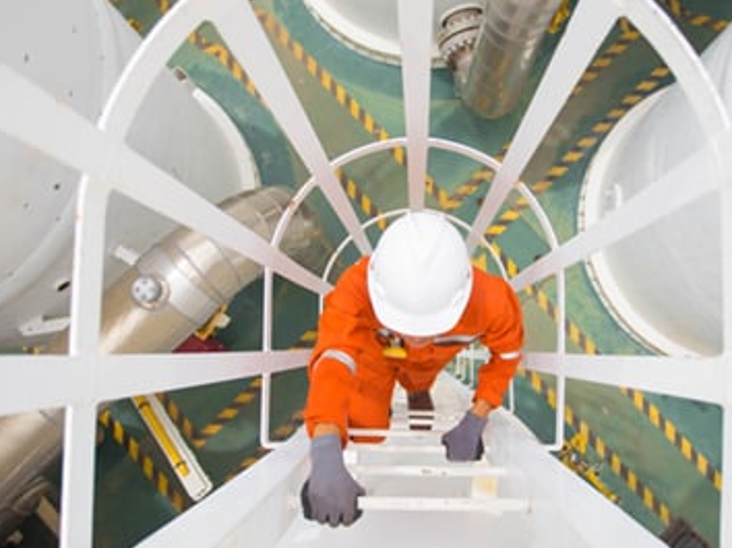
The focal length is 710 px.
In the depth comparison of point (209, 267) and the white hard hat, the closer one is the white hard hat.
The z-distance from the camera to the gray glove at (329, 484) is 1.26 metres.
Compared with point (422, 255), point (187, 253) is farther from the lens by 0.46 metres.
From where the picture was taken, point (435, 292) is about 1.37 metres away.
The distance separating the white hard hat at (420, 276) and the gray glove at (329, 484) is roughly 0.42 metres.
